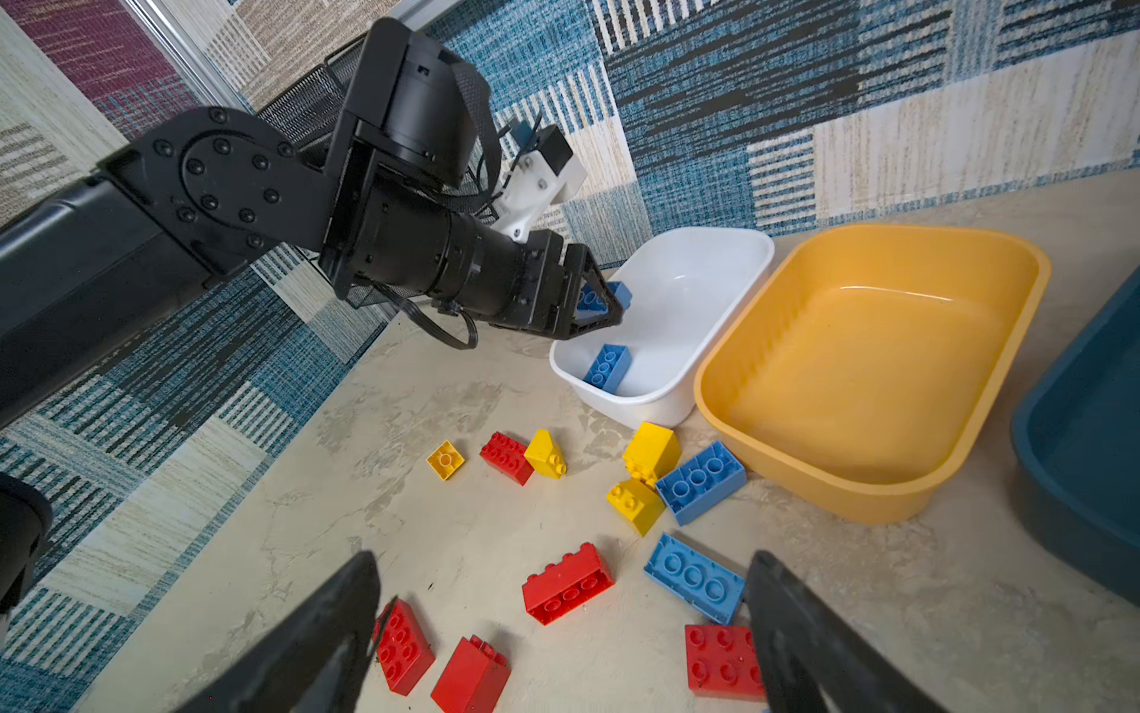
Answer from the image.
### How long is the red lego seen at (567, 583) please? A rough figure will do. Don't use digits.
sixty-six millimetres

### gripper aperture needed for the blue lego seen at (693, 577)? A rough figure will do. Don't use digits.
thirty-two millimetres

